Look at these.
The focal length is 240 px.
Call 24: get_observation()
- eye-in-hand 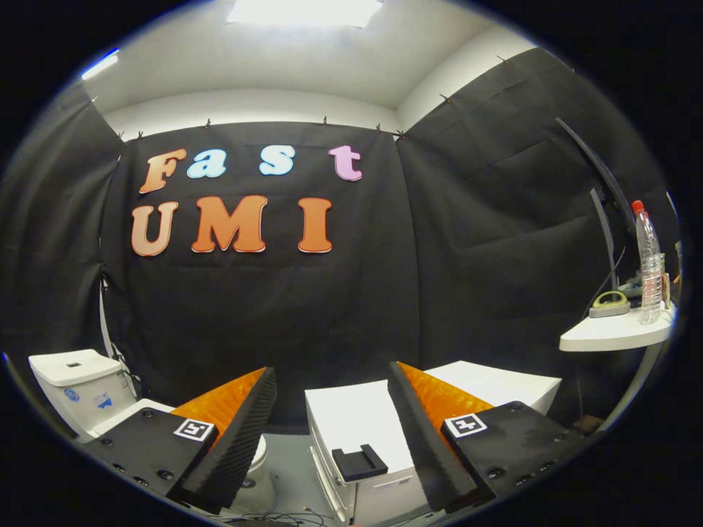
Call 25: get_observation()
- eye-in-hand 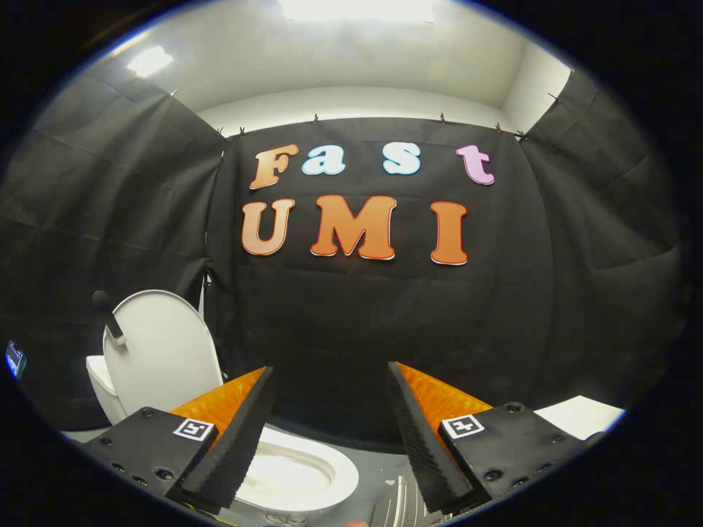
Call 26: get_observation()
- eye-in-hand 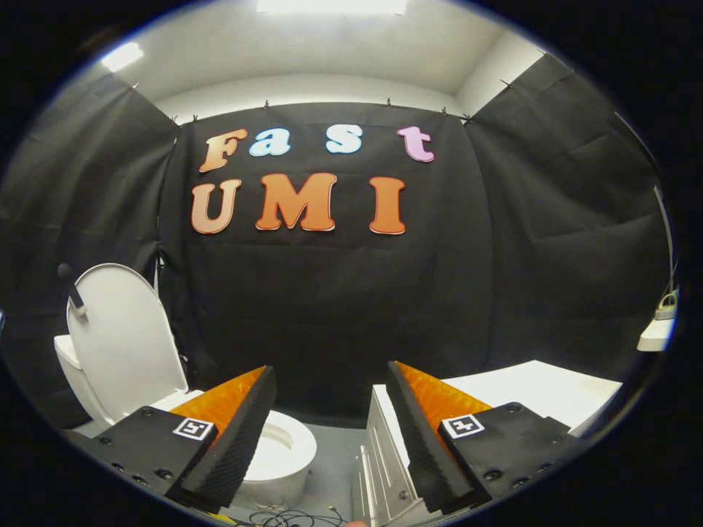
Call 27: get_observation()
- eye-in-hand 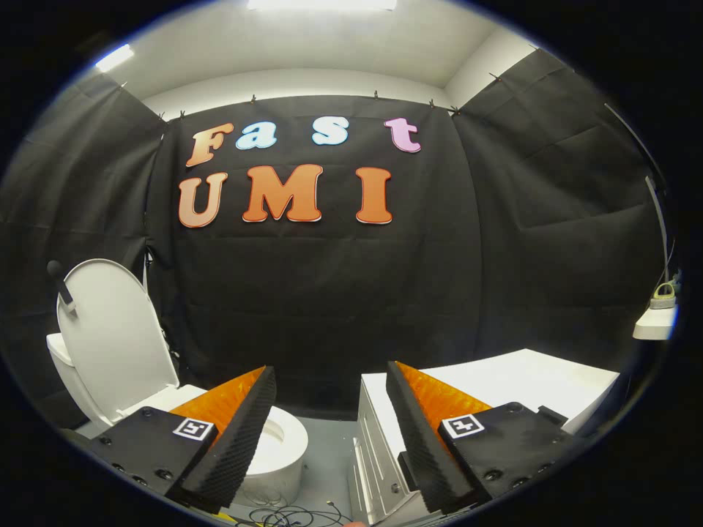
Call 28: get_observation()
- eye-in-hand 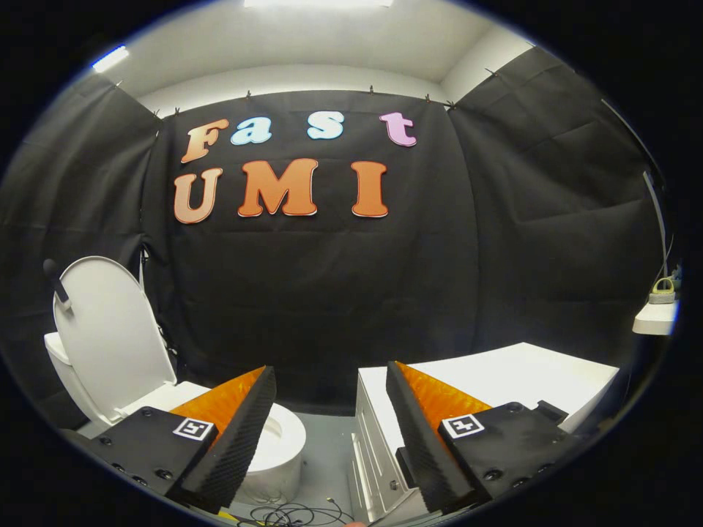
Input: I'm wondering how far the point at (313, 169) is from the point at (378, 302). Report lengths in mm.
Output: 811 millimetres
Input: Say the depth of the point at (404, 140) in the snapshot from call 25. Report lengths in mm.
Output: 1180 millimetres
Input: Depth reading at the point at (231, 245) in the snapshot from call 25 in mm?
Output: 1306 millimetres
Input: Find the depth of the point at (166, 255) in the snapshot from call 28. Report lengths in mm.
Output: 1121 millimetres
